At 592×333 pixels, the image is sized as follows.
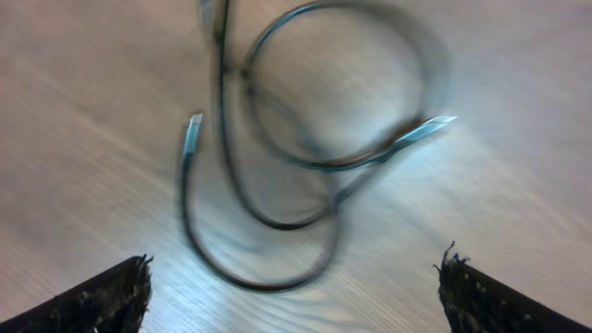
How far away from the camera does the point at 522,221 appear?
0.215 meters

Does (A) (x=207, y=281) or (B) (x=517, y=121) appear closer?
(B) (x=517, y=121)

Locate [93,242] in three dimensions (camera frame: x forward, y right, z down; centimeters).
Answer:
(23.3, -15.9, 5.9)

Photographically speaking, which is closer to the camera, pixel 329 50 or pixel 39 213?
pixel 329 50

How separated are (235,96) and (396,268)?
0.173 m

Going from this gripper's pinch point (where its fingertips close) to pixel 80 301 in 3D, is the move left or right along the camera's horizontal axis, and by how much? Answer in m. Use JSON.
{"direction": "left", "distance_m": 0.047}

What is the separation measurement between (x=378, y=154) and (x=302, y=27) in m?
0.101

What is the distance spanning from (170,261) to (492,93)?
26.3 centimetres

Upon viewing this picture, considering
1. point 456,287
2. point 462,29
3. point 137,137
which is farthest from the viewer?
point 137,137

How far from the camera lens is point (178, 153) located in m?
0.219

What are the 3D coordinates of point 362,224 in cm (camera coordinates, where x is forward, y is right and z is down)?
(22.1, 4.8, 4.2)

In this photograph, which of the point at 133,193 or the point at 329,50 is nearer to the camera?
the point at 329,50

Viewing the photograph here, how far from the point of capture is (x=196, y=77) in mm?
211

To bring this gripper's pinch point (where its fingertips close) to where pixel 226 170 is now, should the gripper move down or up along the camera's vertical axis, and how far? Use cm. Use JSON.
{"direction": "up", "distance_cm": 3.1}

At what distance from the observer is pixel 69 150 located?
0.731 ft

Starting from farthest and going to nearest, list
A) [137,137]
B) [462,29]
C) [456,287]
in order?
[137,137]
[462,29]
[456,287]

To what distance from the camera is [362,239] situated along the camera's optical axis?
0.222 metres

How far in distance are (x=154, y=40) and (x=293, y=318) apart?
230 millimetres

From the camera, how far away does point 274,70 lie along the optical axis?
8.17 inches

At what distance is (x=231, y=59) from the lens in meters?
0.208

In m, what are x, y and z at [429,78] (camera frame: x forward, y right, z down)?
(0.203, 0.090, -0.060)

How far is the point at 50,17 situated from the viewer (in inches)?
8.24

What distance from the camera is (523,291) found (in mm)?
222

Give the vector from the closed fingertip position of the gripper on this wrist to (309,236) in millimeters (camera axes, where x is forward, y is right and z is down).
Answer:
(129, 10, 18)

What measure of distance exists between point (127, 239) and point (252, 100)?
14.4cm

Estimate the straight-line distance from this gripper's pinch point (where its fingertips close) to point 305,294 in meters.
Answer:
0.150

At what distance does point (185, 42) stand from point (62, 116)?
108 mm
